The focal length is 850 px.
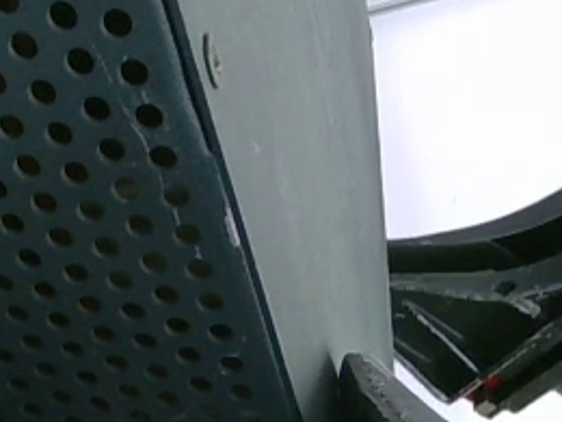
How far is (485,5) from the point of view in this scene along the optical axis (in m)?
0.96

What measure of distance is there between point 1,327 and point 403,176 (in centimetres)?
86.5

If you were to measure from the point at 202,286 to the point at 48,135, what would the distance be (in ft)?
0.08

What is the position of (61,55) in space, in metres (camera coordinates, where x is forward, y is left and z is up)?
(0.085, 0.022, 0.016)

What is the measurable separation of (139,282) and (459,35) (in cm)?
90.6

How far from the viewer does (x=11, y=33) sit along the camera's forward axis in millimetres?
84

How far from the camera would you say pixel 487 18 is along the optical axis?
3.136 ft

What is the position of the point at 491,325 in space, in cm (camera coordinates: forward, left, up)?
(39.1, -9.3, -5.2)

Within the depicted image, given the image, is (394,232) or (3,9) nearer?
(3,9)

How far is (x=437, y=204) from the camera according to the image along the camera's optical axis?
94.0 centimetres

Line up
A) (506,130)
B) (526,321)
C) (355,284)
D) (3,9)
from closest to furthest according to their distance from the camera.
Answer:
1. (3,9)
2. (355,284)
3. (526,321)
4. (506,130)

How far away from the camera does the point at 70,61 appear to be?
0.282 feet

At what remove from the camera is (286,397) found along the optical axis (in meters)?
0.11

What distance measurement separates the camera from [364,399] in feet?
0.40

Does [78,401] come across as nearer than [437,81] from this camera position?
Yes

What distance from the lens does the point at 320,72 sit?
0.20 metres

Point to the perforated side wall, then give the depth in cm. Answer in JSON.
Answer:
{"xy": [119, 286], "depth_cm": 10.1}

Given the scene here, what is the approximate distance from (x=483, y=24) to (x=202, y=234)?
91.1 cm
